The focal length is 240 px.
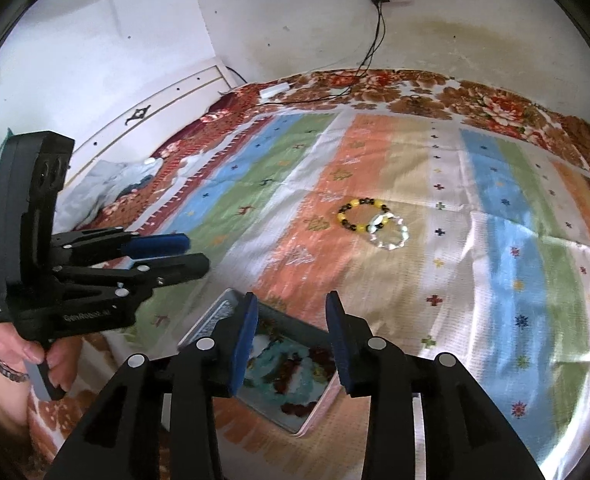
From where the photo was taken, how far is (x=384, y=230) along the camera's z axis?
0.337 m

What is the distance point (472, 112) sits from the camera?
56.2cm

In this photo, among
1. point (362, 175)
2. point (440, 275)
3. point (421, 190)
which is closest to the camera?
point (440, 275)

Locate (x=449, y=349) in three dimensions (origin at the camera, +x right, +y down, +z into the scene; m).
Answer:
(0.165, 0.116, 0.193)

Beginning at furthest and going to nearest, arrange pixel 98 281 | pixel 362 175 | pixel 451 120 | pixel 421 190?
pixel 451 120 > pixel 362 175 > pixel 421 190 > pixel 98 281

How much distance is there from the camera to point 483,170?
0.375 meters

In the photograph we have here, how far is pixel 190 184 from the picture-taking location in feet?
1.875

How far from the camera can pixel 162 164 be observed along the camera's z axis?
705mm

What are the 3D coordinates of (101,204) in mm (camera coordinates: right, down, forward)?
(-637, -121, 583)

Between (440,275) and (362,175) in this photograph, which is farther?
(362,175)

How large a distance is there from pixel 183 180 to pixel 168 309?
16.52 inches

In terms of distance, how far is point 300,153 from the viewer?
21.41 inches

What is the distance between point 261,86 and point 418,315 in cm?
119.4

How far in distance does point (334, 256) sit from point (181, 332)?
0.237 meters

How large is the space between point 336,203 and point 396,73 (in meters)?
0.821

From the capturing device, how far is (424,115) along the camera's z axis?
23.51 inches

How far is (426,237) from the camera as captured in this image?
0.307 m

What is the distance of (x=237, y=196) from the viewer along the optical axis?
0.475 m

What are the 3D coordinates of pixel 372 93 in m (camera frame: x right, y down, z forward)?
(0.296, -0.557, 0.741)

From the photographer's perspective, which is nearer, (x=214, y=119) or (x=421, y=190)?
(x=421, y=190)

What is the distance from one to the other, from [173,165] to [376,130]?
0.632m

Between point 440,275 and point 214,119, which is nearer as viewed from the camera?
point 440,275

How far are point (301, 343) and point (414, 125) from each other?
2.063 ft
